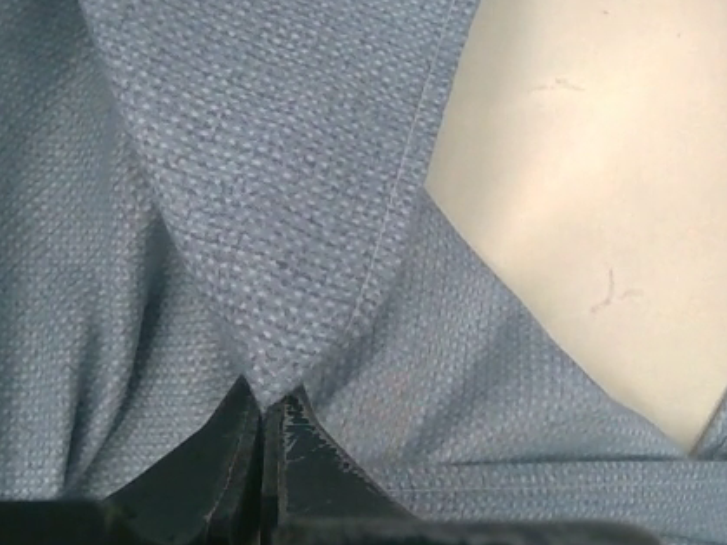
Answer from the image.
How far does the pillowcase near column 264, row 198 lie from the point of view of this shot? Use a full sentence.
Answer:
The pillowcase near column 264, row 198 appears at a camera distance of 13.3 cm.
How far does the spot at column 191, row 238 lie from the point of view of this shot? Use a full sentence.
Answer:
The spot at column 191, row 238 appears at a camera distance of 12.7 cm.
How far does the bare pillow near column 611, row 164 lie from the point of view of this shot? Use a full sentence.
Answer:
The bare pillow near column 611, row 164 appears at a camera distance of 20.7 cm.
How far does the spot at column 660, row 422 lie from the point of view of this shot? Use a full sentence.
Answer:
The spot at column 660, row 422 appears at a camera distance of 20.8 cm.
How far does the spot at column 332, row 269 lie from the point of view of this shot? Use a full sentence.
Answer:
The spot at column 332, row 269 appears at a camera distance of 13.4 cm.
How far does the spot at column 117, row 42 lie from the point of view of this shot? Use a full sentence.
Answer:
The spot at column 117, row 42 appears at a camera distance of 13.3 cm.
